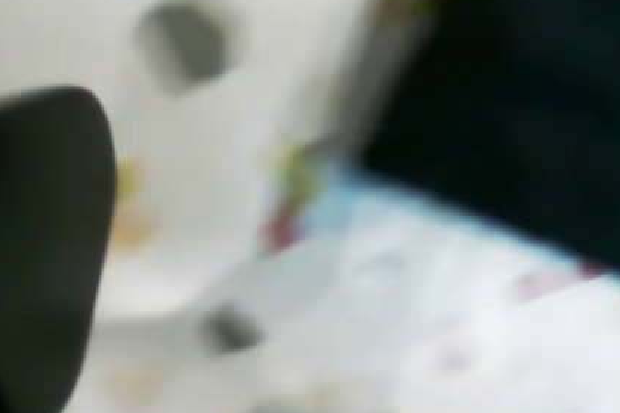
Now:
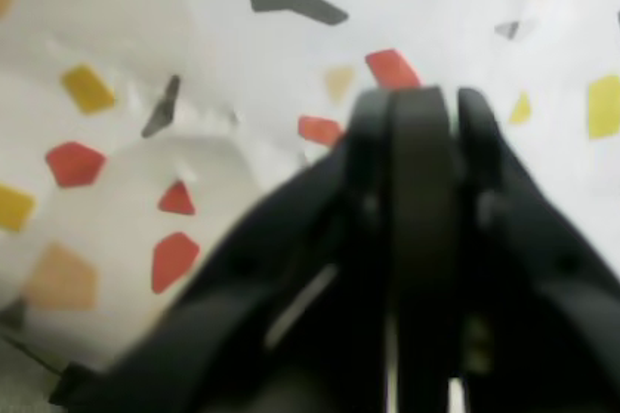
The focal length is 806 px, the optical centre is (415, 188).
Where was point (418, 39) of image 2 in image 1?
out of view
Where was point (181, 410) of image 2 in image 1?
on the gripper
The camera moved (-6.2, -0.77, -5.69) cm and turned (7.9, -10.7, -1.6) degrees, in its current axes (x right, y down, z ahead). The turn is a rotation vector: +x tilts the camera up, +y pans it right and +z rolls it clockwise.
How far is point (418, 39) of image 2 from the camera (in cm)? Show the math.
In image 1: out of view, so can't triangulate
Estimated depth ≈ 16.4 cm
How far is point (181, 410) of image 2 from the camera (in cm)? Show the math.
In image 1: it moves with the camera, so can't triangulate
Estimated depth ≈ 7.0 cm
